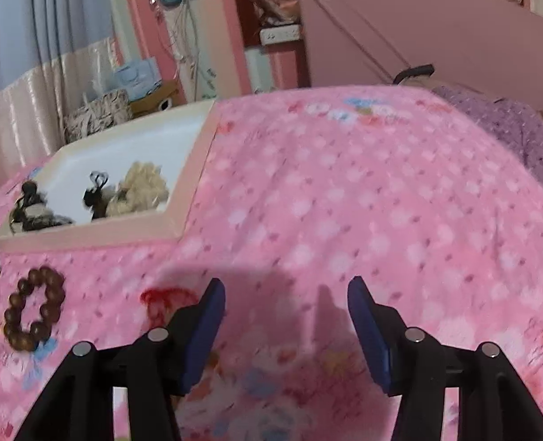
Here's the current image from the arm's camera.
From where this photo was taken, how far away is the spot at 71,232? Roughly is fine.
0.21 metres

From where this photo was taken, how far away is the spot at 336,95? Roughly is fine.
0.38 metres

From where this photo was taken, how far away is the spot at 157,8? Roughly is fine.
0.77 metres

From where this photo was taken, how far away is the spot at 302,20? Roughly is fine.
0.74 metres

